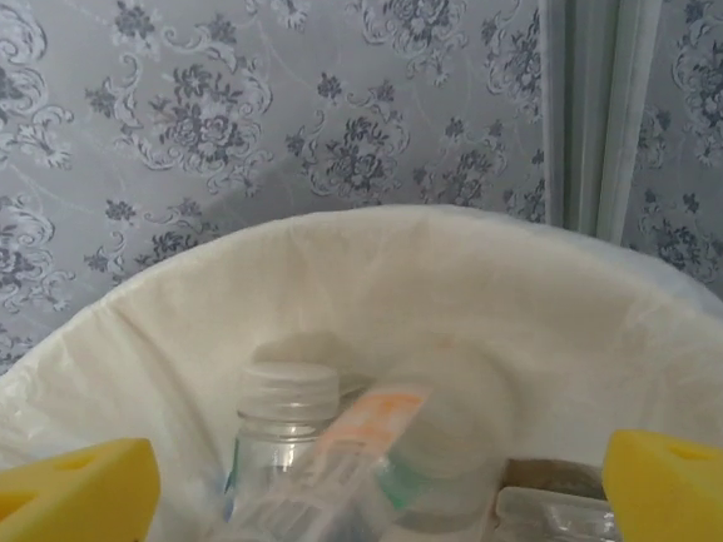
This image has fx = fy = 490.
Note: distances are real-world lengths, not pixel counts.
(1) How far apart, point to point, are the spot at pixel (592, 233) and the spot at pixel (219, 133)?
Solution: 28.9cm
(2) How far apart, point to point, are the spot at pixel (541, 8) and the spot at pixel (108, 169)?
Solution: 22.9cm
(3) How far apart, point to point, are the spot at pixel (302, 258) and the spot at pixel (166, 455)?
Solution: 11.1cm
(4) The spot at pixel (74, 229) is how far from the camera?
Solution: 23.0cm
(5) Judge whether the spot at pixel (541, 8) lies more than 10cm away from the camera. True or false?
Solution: true
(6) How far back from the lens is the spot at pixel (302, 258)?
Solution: 16.3cm
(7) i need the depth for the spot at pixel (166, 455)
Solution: 20.5cm
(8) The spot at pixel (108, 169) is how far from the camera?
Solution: 21.8cm
